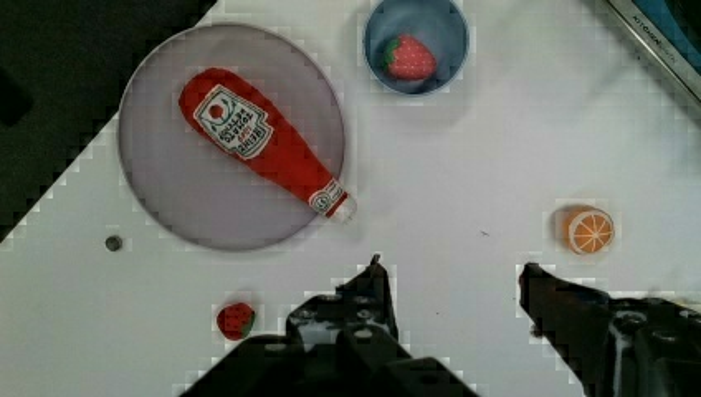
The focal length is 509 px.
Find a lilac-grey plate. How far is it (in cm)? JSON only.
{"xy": [182, 191], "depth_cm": 56.2}
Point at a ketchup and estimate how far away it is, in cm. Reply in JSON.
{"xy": [265, 141], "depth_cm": 51.5}
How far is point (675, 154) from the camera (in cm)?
60.1
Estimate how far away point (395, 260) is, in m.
0.579
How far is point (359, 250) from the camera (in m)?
0.578
